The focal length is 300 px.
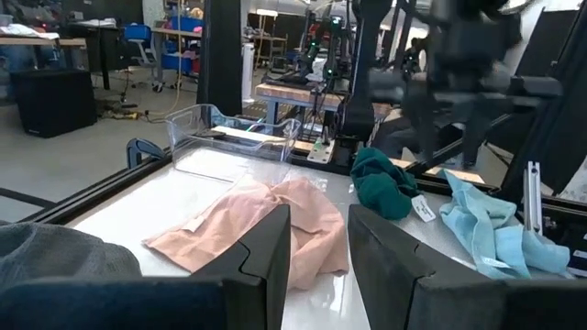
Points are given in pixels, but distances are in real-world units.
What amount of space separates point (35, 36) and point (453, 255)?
4.037m

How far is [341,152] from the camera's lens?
68.9 cm

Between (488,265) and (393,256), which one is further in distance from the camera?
(488,265)

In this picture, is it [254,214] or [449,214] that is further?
[449,214]

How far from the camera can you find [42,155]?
102.27 inches

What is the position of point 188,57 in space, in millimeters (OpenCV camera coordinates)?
(-1759, -1823, 4868)

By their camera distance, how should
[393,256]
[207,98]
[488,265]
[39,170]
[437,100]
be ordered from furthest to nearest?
1. [207,98]
2. [39,170]
3. [488,265]
4. [437,100]
5. [393,256]

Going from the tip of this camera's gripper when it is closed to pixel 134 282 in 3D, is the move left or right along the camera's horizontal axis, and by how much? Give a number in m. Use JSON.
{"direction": "left", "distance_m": 0.029}

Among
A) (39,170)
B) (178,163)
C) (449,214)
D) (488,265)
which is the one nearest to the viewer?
(488,265)

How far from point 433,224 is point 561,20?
3.327 metres

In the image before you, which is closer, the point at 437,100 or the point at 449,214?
the point at 437,100

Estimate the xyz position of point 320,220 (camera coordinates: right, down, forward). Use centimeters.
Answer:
(4.0, 8.2, 46.6)

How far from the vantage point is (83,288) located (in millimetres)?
35

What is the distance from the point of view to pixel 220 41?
3.369 meters

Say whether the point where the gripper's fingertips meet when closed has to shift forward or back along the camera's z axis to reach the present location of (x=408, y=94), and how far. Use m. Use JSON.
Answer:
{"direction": "forward", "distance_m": 0.210}

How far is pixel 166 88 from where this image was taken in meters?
5.156

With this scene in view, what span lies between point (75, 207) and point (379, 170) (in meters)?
0.514

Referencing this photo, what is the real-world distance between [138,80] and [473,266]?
569.8 centimetres

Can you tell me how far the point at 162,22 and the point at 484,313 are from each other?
554.1cm

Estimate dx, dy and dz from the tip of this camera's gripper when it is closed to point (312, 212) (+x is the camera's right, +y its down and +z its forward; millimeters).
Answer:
(17, 51, 361)

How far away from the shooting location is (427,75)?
0.313m

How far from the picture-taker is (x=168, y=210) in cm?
49.4

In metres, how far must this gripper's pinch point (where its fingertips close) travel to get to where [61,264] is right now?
0.250

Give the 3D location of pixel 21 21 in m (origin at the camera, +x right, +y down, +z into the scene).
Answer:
(-3.041, -1.628, 3.279)

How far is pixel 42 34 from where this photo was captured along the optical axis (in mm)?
3081

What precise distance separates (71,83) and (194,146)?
3.327 m

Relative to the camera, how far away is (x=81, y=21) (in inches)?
144.43
